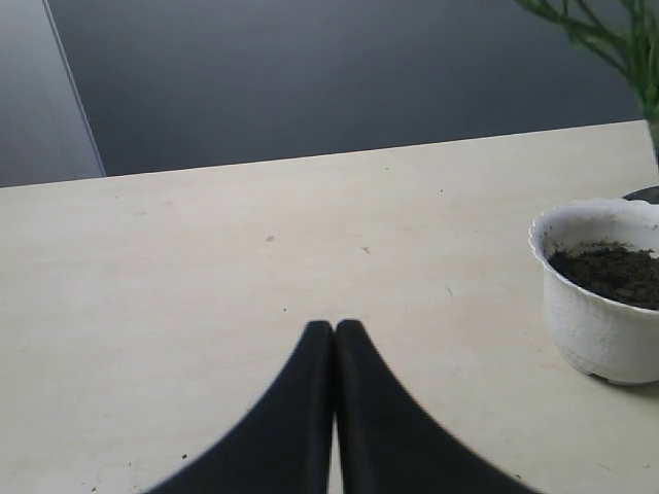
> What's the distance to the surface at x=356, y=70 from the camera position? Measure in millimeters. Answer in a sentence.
Looking through the camera, the surface at x=356, y=70 is about 1025 millimeters away.
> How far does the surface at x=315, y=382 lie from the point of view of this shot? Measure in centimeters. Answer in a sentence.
From where the picture was taken, the surface at x=315, y=382 is about 9.1 centimeters away.
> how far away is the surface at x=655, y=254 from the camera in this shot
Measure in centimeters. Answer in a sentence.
Along the camera's viewing axis, the surface at x=655, y=254 is 38.1 centimeters out.
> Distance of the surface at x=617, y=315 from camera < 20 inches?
Yes
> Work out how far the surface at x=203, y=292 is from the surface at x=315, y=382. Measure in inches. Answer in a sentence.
The surface at x=203, y=292 and the surface at x=315, y=382 sit about 15.6 inches from each other.
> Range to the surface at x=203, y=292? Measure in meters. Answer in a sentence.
The distance from the camera to the surface at x=203, y=292 is 0.468 meters.
